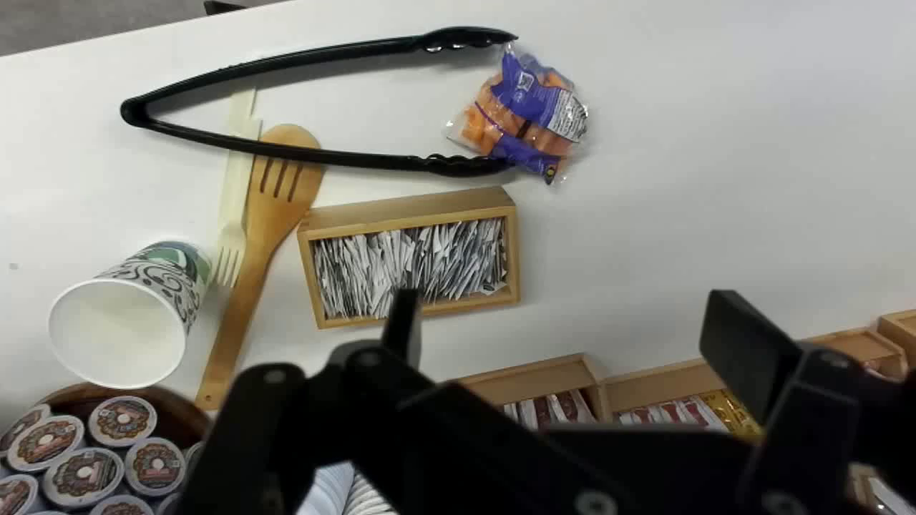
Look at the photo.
<question>The paper cup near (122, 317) should sit in the middle of the final image. Trimming is not allowed, only adding canvas: which side, left or right?</question>
<answer>left</answer>
<question>Was the camera aimed too far left to have the paper cup centred?</question>
<answer>no</answer>
